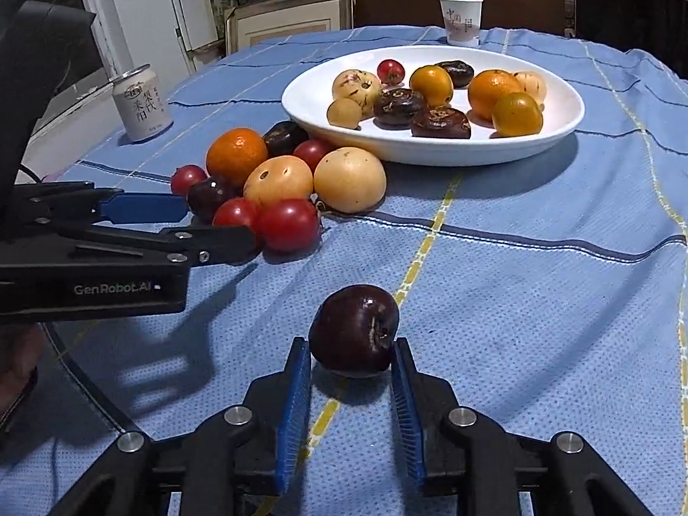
### If one arm comes in from the left edge of the photo and another from the right, which arm is nearer to the white dish at (555,133), right or left?
Right

### In which direction, right or left, would the white dish at (555,133) travel across the frame if it were brought toward the middle?
Left

